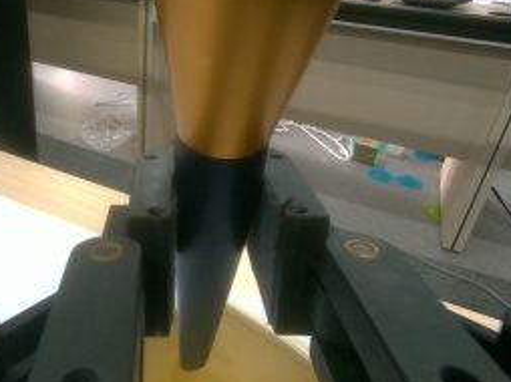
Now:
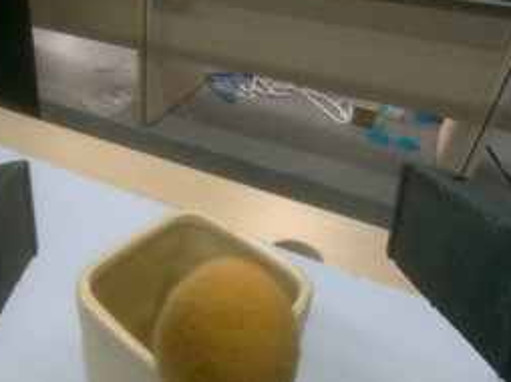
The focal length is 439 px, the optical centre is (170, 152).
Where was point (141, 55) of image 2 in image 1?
[141, 91]
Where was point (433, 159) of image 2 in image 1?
[437, 198]
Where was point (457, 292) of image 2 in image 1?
on the gripper
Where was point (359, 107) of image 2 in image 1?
[359, 144]
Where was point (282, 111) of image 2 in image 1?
[282, 147]
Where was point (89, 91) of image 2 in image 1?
[88, 126]
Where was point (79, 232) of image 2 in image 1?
hidden
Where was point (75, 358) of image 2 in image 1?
out of view
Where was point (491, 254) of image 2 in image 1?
on the gripper
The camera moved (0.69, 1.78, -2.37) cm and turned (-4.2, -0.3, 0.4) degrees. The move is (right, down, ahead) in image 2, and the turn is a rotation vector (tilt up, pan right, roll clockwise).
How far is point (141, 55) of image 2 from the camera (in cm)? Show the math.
Same point in image 1: (141, 91)
Lens distortion: small
With the camera's turn undone = (141, 91) rotated by (4.2, 0.3, -0.4) degrees = (142, 58)
Shift in y = 58 - 55 = 3 px, too small to triangulate
Depth by eye ≈ 172.2 cm
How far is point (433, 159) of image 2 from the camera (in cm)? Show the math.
Same point in image 1: (437, 198)
Lens distortion: small
With the camera's turn undone = (437, 198) rotated by (4.2, 0.3, -0.4) degrees = (439, 164)
Shift in x = 439 - 433 = 6 px, too small to triangulate
Depth by eye ≈ 174.9 cm
